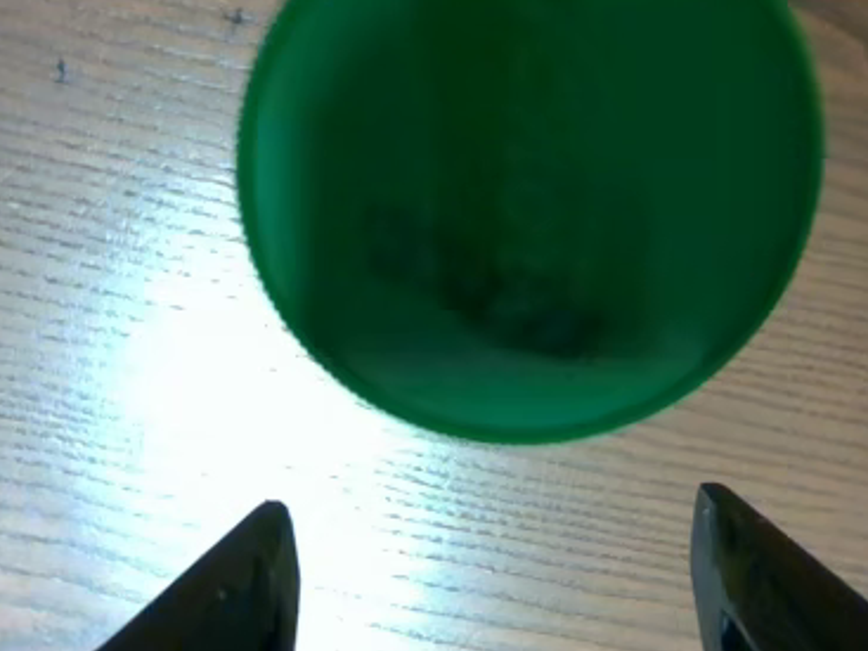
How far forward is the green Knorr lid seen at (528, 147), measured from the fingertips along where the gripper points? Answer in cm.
0.7
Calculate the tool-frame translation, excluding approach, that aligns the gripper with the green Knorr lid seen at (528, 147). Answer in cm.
right: 0.5, up: 5.0
